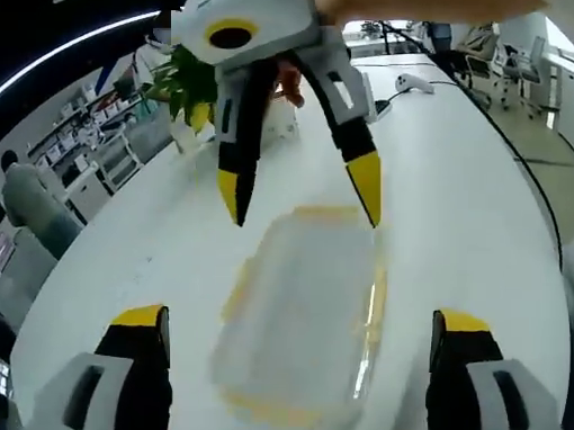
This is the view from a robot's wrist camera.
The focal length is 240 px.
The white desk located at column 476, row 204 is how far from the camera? Depth: 0.238 meters.
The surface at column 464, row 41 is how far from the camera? Depth: 1.464 meters.
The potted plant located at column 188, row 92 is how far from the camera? Depth: 0.404 meters.
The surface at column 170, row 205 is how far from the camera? Depth: 0.506 meters.
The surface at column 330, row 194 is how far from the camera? Depth: 0.353 meters.
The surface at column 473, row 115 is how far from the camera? Depth: 0.390 meters.
